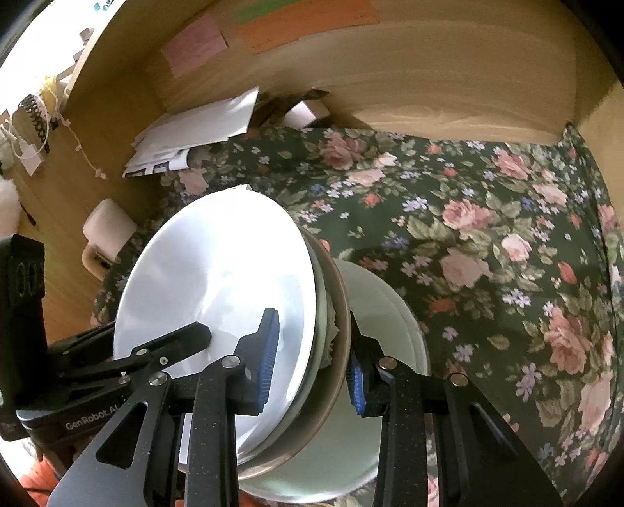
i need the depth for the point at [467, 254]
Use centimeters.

It's about 19.1 cm away.

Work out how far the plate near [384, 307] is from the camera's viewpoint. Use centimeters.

The camera is 15.7 cm from the plate near [384, 307].

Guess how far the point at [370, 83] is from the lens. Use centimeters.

About 27.7 cm.

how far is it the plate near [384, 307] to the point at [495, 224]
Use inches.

That's roughly 6.6 in.

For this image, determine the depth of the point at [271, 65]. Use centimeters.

29.1 cm or so.

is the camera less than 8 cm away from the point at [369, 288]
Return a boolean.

False

